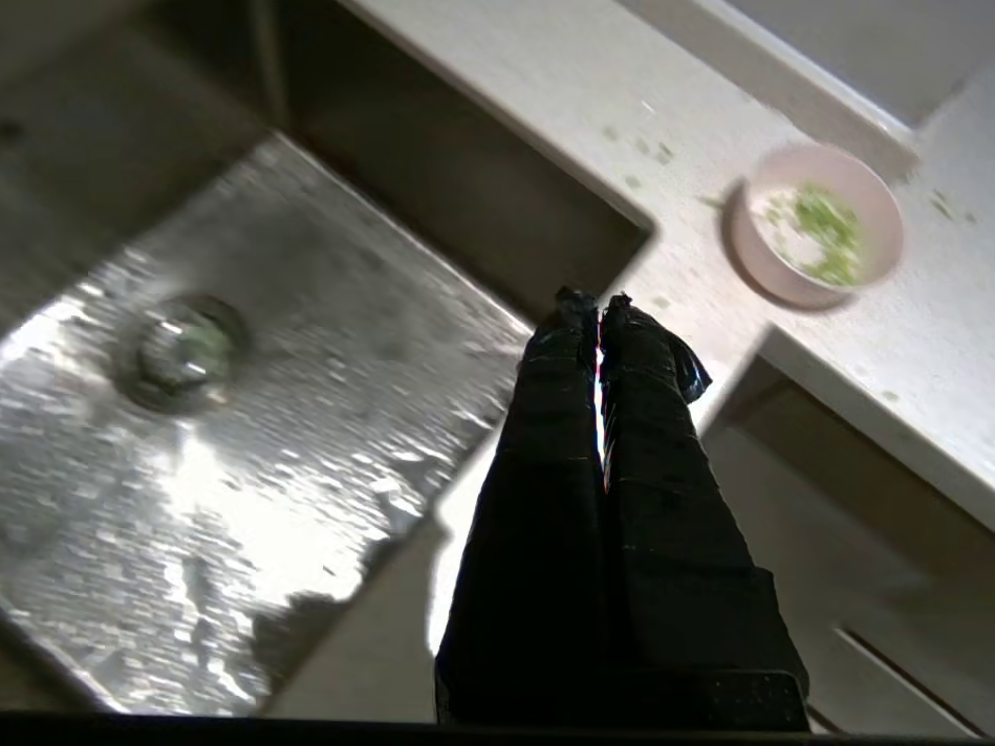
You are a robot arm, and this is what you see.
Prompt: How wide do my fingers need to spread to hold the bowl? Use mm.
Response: 119

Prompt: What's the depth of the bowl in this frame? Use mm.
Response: 505

